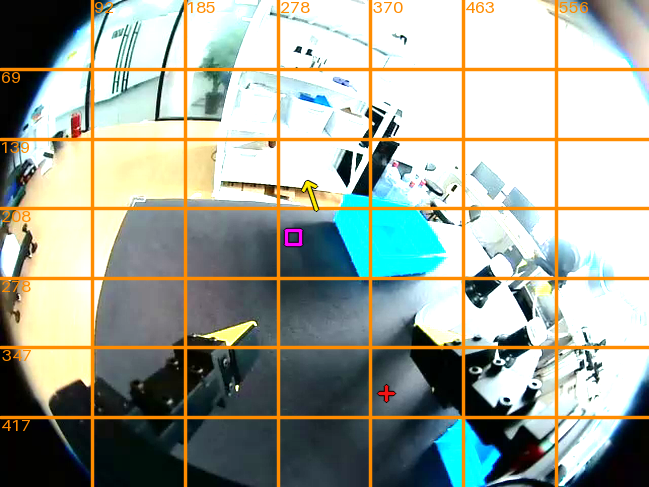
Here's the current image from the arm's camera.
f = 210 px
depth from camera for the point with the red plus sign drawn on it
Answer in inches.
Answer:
9.9
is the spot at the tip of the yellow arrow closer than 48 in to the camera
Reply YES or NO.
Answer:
NO
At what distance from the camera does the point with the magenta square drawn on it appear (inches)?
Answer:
15.3
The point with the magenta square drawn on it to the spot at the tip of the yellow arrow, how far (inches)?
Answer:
54.2
